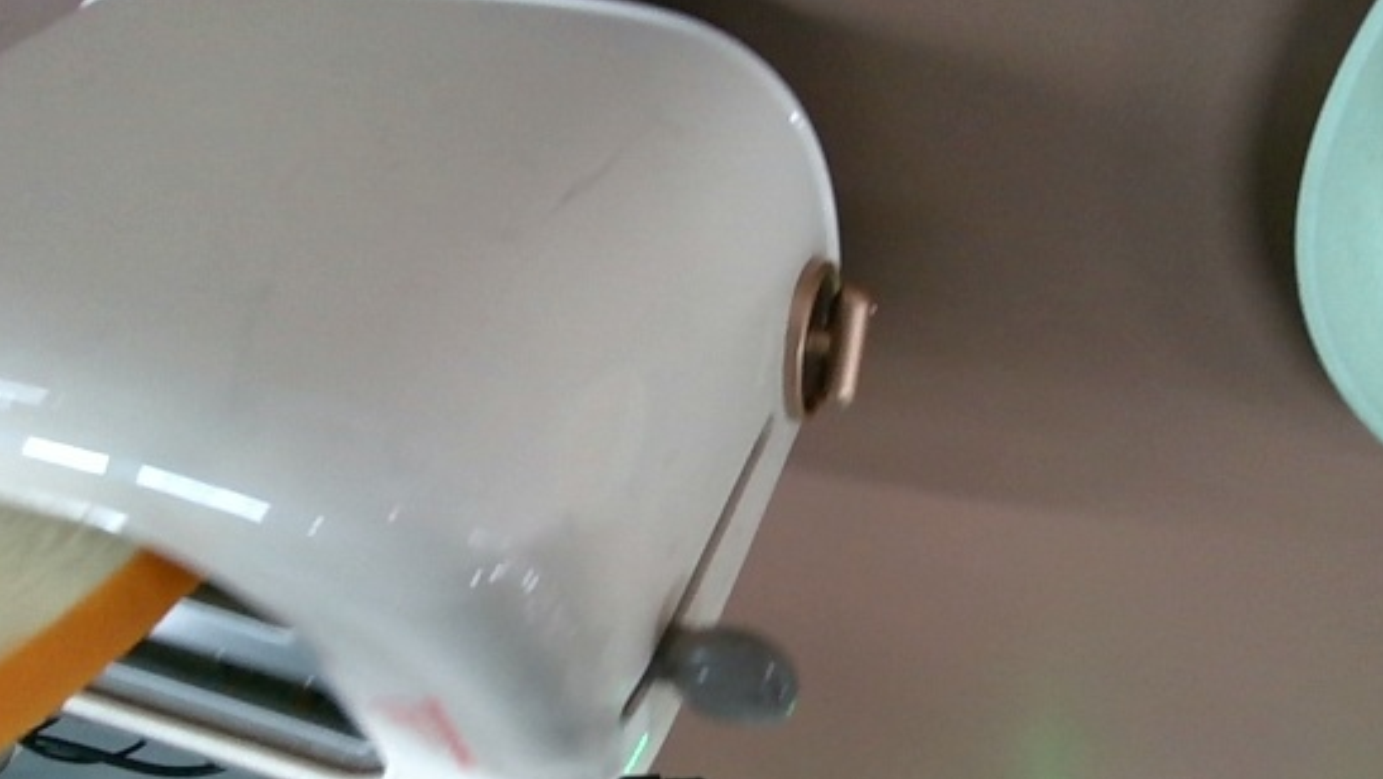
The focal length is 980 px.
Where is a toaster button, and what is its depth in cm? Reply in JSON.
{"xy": [731, 679], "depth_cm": 17.0}
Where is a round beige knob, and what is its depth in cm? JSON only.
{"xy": [828, 342], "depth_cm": 23.3}
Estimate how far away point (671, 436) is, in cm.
17.2
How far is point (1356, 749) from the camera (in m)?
0.347
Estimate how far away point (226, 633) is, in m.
0.187
